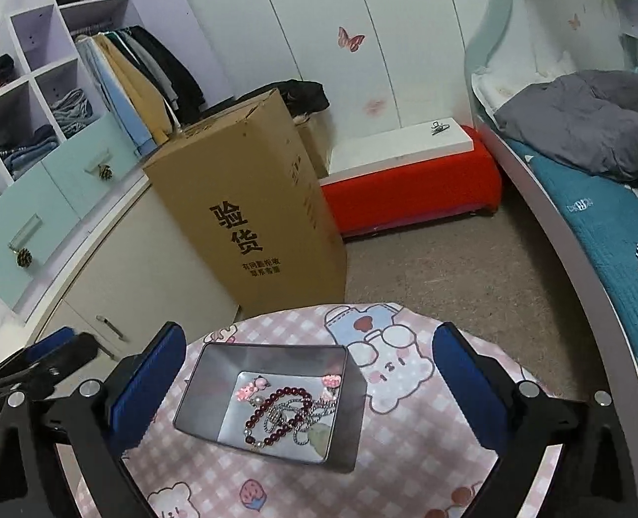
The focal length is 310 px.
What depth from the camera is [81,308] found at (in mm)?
622

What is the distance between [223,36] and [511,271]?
64.16 inches

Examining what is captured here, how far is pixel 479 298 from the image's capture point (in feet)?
3.404

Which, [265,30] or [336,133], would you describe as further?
[336,133]

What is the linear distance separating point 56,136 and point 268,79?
38.62 inches

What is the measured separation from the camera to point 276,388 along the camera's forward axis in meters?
0.288

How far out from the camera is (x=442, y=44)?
104.9 centimetres

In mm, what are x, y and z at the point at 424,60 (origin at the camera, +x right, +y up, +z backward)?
(491, 888, -1120)

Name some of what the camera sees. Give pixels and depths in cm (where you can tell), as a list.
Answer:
- pale green pendant (319, 436): 23.9 cm
- grey blanket (631, 148)
- pink checked cloth (408, 486): 18.4 cm
- grey metal tin (204, 381): 26.4 cm
- tall cardboard box (244, 219): 96.8 cm
- dark red bead bracelet (282, 397)

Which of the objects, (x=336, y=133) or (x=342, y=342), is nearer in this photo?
(x=342, y=342)

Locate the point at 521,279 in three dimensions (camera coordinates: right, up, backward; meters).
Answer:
(0.786, -0.093, -1.005)

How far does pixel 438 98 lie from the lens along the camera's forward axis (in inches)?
48.80

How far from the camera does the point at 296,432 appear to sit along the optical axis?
249 mm

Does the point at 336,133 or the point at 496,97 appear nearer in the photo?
the point at 496,97

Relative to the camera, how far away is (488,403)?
70 mm

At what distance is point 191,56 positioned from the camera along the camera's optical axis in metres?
1.102

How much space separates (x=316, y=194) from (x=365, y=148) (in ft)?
1.298

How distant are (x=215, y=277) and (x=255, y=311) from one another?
23.7cm
